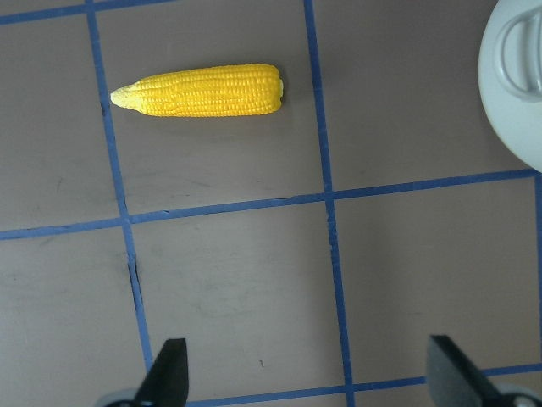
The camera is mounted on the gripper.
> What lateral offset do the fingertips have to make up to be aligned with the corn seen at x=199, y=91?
Roughly 3.4 inches left.
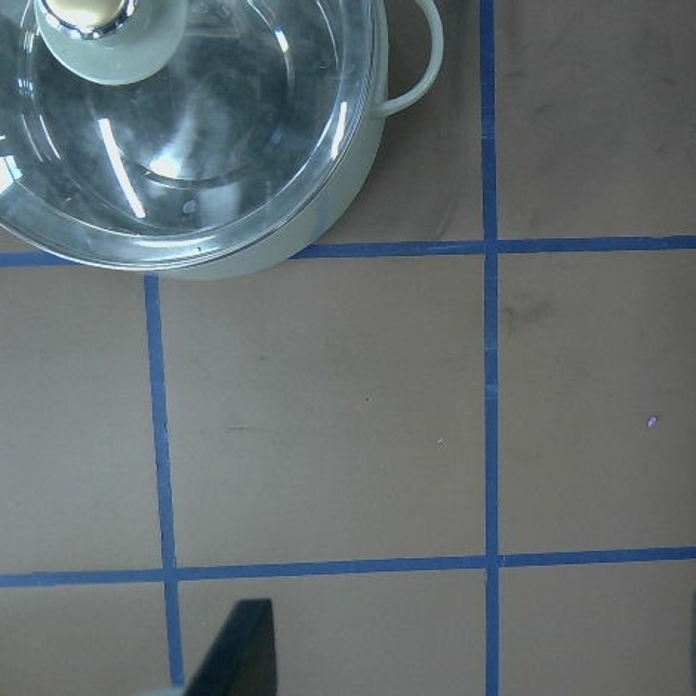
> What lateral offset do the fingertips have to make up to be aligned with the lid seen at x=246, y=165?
Roughly 4.4 inches left.
